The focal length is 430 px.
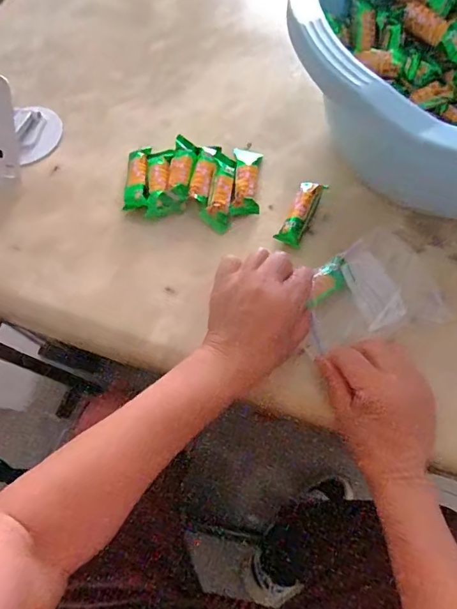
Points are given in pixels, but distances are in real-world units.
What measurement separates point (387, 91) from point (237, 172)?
0.193 metres

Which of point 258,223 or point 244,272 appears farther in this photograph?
point 258,223

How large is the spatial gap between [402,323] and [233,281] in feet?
0.551

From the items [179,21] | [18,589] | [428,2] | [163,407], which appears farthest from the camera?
[179,21]

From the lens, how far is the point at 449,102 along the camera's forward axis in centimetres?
44.4

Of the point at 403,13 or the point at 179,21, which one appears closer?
the point at 403,13

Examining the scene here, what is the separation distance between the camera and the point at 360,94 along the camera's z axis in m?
0.317

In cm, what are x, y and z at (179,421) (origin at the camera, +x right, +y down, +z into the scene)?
(-3.8, 9.1, 33.5)

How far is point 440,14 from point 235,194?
0.271 metres

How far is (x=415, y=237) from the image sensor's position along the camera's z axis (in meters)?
0.455

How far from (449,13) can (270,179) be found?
0.237m

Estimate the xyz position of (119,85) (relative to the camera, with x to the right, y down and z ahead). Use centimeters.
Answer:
(-14.7, -29.5, 57.9)

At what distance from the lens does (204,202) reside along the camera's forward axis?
47.0 centimetres

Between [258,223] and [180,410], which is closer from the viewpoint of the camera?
[180,410]

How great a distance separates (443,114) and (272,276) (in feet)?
0.892

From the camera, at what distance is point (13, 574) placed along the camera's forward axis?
252mm

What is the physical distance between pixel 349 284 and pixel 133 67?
0.440 metres

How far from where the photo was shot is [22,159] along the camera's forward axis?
0.518 meters

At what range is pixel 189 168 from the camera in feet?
1.591

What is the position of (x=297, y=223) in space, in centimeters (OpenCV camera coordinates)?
(7.2, -8.4, 44.5)

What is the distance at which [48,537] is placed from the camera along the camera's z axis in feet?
0.888

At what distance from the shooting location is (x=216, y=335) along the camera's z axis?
35.5 cm

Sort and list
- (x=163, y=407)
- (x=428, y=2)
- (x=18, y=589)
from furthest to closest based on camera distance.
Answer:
(x=428, y=2) → (x=163, y=407) → (x=18, y=589)
